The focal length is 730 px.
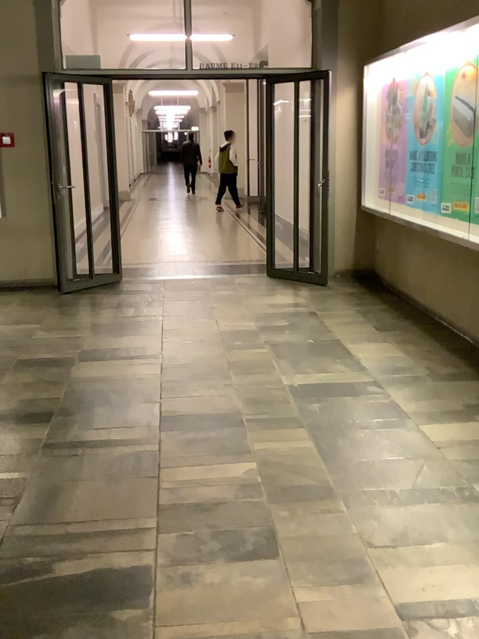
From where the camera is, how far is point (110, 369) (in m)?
4.78

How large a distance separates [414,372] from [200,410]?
4.78ft

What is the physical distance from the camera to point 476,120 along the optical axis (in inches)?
187

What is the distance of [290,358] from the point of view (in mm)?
4971

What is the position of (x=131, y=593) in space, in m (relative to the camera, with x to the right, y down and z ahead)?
(-0.36, 0.90, 2.45)

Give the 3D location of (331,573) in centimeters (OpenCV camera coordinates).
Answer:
(32, 86, 254)

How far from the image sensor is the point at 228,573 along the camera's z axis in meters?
2.56

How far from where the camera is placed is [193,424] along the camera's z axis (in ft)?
12.7

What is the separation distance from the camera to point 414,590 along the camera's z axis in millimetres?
2447

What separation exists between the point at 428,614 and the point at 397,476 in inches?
37.7

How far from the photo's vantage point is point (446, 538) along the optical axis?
275cm

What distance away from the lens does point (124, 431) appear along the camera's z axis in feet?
12.5

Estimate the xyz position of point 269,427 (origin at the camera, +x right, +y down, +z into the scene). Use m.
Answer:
(0.16, 0.56, 3.82)

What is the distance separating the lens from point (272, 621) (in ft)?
7.56
